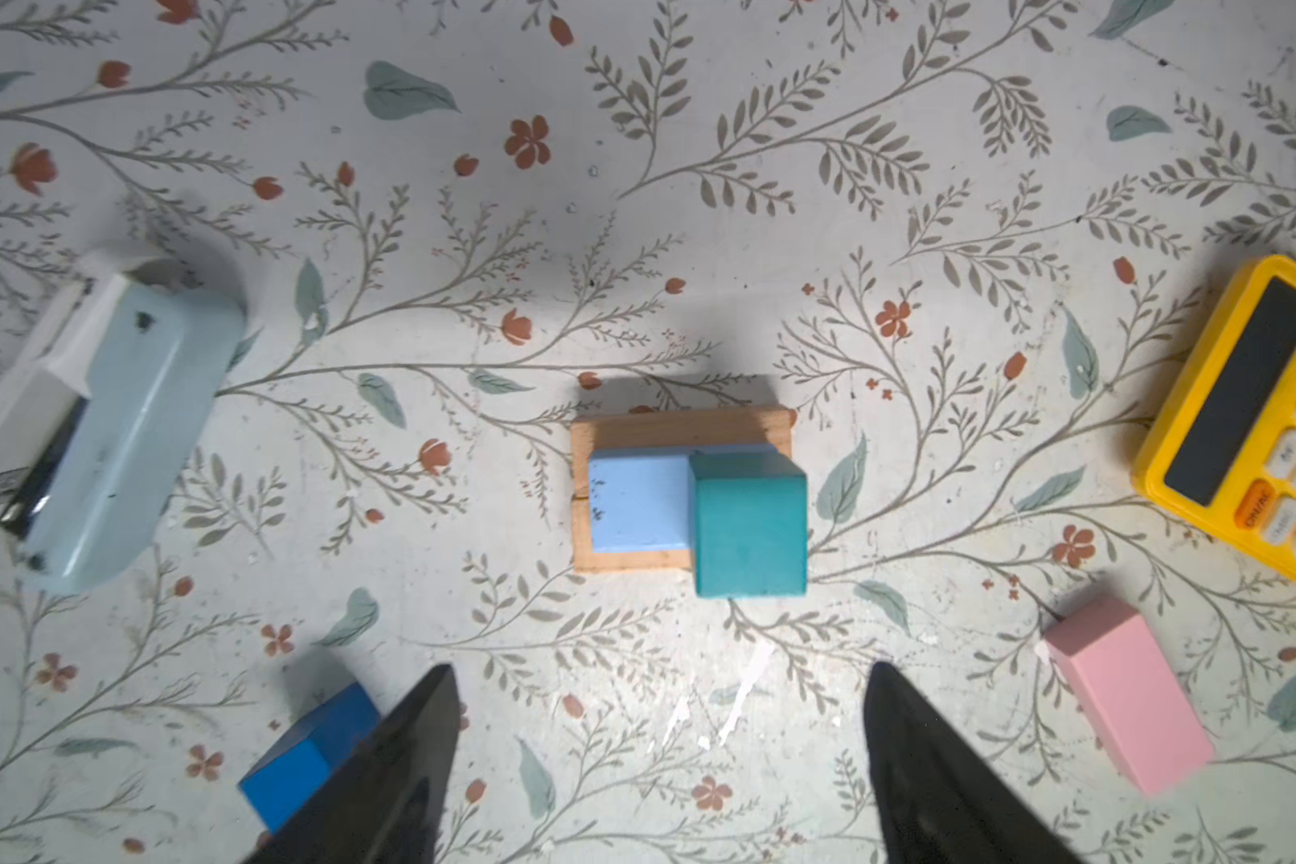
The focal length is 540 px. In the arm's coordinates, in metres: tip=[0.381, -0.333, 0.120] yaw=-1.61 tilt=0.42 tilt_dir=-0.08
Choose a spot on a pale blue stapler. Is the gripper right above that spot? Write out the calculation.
Pale blue stapler: pixel (72, 454)
Going straight down, the gripper lands at: (649, 545)
Offset right in the image ≈ -0.178 m
Offset up in the image ≈ 0.028 m
Image right, in the arm's axes = (cos(yaw), sin(yaw)) = (cos(-1.61), sin(-1.61)) = (-0.039, -0.999)
Image up, in the arm's axes = (-sin(yaw), cos(yaw)) = (0.999, -0.039)
Move = offset right × image right + offset up × image up = -0.178 × (-0.039, -0.999) + 0.028 × (0.999, -0.039) = (0.035, 0.177) m
New position = tip + move = (0.381, -0.333) + (0.035, 0.177) = (0.416, -0.156) m
Length of the move = √(0.035² + 0.177²) = 0.180 m
Lined up (within 0.02 m)? 0.180 ≥ 0.02, so no
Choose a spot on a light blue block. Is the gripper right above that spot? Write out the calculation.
Light blue block: pixel (640, 481)
Going straight down, the gripper lands at: (649, 545)
Offset right in the image ≈ -0.003 m
Offset up in the image ≈ 0.019 m
Image right, in the arm's axes = (cos(yaw), sin(yaw)) = (cos(-1.61), sin(-1.61)) = (-0.039, -0.999)
Image up, in the arm's axes = (-sin(yaw), cos(yaw)) = (0.999, -0.039)
Move = offset right × image right + offset up × image up = -0.003 × (-0.039, -0.999) + 0.019 × (0.999, -0.039) = (0.019, 0.002) m
New position = tip + move = (0.381, -0.333) + (0.019, 0.002) = (0.400, -0.331) m
Length of the move = √(0.019² + 0.002²) = 0.019 m
Lined up (within 0.02 m)? 0.019 < 0.02, so yes
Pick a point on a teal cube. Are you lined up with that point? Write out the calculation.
Teal cube: pixel (748, 488)
Going straight down, the gripper lands at: (649, 545)
Offset right in the image ≈ 0.025 m
Offset up in the image ≈ 0.023 m
Image right, in the arm's axes = (cos(yaw), sin(yaw)) = (cos(-1.61), sin(-1.61)) = (-0.039, -0.999)
Image up, in the arm's axes = (-sin(yaw), cos(yaw)) = (0.999, -0.039)
Move = offset right × image right + offset up × image up = 0.025 × (-0.039, -0.999) + 0.023 × (0.999, -0.039) = (0.022, -0.026) m
New position = tip + move = (0.381, -0.333) + (0.022, -0.026) = (0.403, -0.359) m
Length of the move = √(0.022² + (-0.026)²) = 0.034 m
Lined up (within 0.02 m)? 0.034 ≥ 0.02, so no
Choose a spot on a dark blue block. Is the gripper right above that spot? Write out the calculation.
Dark blue block: pixel (318, 742)
Going straight down, the gripper lands at: (649, 545)
Offset right in the image ≈ -0.109 m
Offset up in the image ≈ -0.062 m
Image right, in the arm's axes = (cos(yaw), sin(yaw)) = (cos(-1.61), sin(-1.61)) = (-0.039, -0.999)
Image up, in the arm's axes = (-sin(yaw), cos(yaw)) = (0.999, -0.039)
Move = offset right × image right + offset up × image up = -0.109 × (-0.039, -0.999) + (-0.062) × (0.999, -0.039) = (-0.058, 0.111) m
New position = tip + move = (0.381, -0.333) + (-0.058, 0.111) = (0.323, -0.222) m
Length of the move = √((-0.058)² + 0.111²) = 0.125 m
Lined up (within 0.02 m)? 0.125 ≥ 0.02, so no
